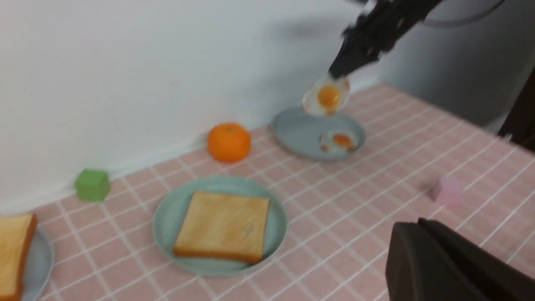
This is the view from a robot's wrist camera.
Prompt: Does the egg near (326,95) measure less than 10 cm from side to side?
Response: Yes.

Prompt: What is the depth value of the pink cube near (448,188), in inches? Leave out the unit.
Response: 25.3

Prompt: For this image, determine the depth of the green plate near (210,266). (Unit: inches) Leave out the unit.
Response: 19.7

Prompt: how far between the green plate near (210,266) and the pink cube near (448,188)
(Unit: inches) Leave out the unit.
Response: 16.4

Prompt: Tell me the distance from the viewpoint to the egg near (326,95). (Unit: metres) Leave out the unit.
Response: 0.613

